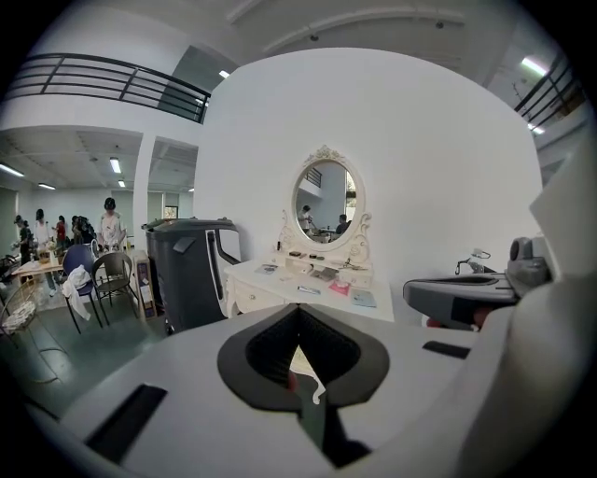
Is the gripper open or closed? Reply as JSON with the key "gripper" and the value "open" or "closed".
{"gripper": "open"}
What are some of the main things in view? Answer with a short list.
Mirror, white dressing table, chairs, people, railing
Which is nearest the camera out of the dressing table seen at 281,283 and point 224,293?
Depth-wise, of the dressing table seen at 281,283 and point 224,293, the nearer is the dressing table seen at 281,283.
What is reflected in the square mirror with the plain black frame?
The mirror is actually oval with an ornate white frame, and it reflects people in the room.
